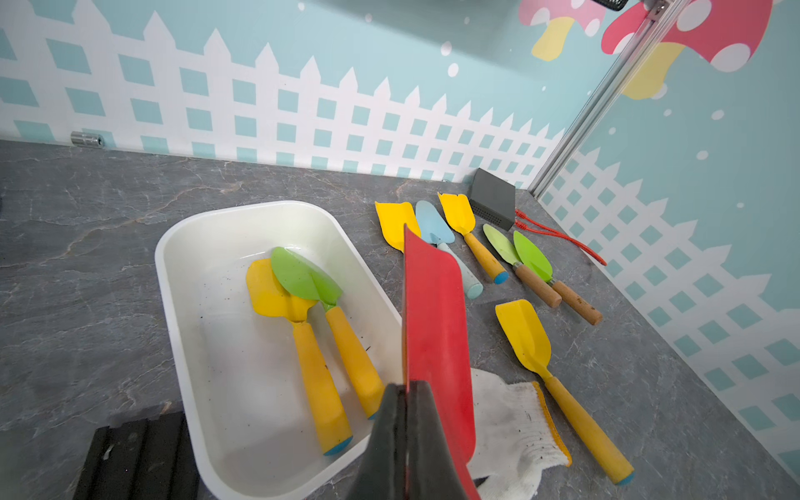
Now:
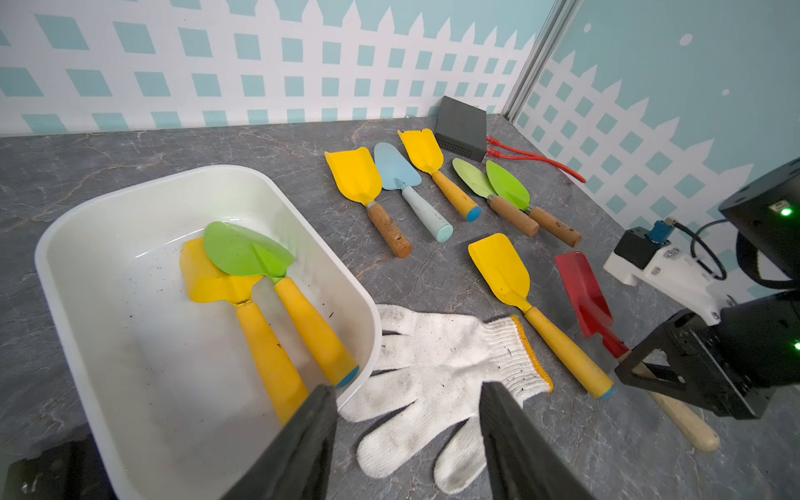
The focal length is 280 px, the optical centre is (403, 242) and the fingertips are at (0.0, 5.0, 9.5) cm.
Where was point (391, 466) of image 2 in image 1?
out of view
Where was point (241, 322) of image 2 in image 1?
[295, 340]
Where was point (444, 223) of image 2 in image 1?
[475, 281]
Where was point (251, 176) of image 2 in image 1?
[320, 214]
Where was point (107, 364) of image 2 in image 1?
[191, 355]
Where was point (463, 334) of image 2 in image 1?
[486, 391]
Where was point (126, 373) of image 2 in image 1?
[197, 368]
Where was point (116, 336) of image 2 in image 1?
[191, 332]
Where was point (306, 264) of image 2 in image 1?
[351, 298]
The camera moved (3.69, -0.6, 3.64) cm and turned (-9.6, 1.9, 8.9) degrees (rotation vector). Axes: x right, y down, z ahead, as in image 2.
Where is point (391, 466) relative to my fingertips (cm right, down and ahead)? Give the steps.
Same point in image 1: out of view, so can't triangulate
Depth by eye ≈ 21.4 cm
Right of the camera ≈ -1.0 cm
Down from the camera ≈ 16.1 cm
Offset = (right, down, depth) − fingertips = (-1.0, 16.1, 21.4) − (0.0, 5.0, 9.5) = (-1.0, 11.1, 11.9) cm
Between the fingers? no
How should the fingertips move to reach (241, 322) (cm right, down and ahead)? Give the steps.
Same point in image 1: (295, 340)
Lens distortion: small
Without the rotation = (295, 340) rotated by (9.6, -1.9, -8.9) degrees = (302, 306)
Disparity in x = 302 − 241 = 61 px
Pixels from centre = 302 − 403 = -101 px
Depth = (focal length × move right − pixels from centre × move ahead) ÷ disparity = (280 × 3.69 − (-101) × 3.64) ÷ 61 = (1033.2 − (-367.64)) ÷ 61 = 1400.84 ÷ 61 = 23.0 cm
Right of the camera ≈ -13.4 cm
Down from the camera ≈ 6.2 cm
Offset = (right, down, depth) − fingertips = (-13.4, 6.2, 23.0) − (0.0, 5.0, 9.5) = (-13.4, 1.2, 13.5) cm
Between the fingers? no
